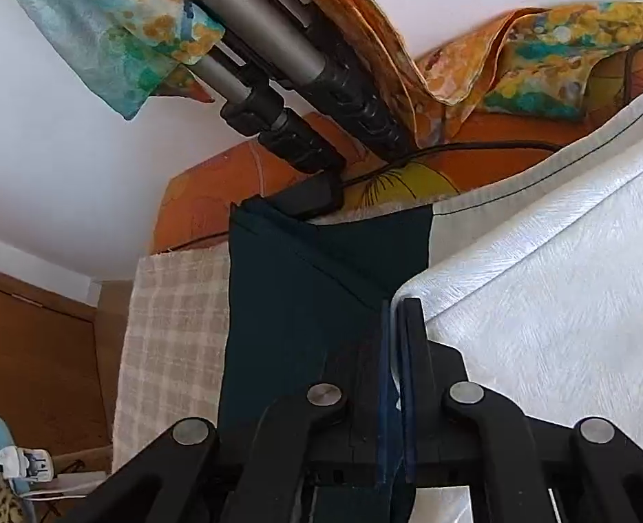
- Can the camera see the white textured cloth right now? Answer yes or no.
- yes
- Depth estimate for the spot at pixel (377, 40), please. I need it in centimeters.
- The depth is 15 cm.
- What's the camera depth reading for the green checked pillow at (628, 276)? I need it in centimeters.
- I don't see the green checked pillow anywhere in the frame.
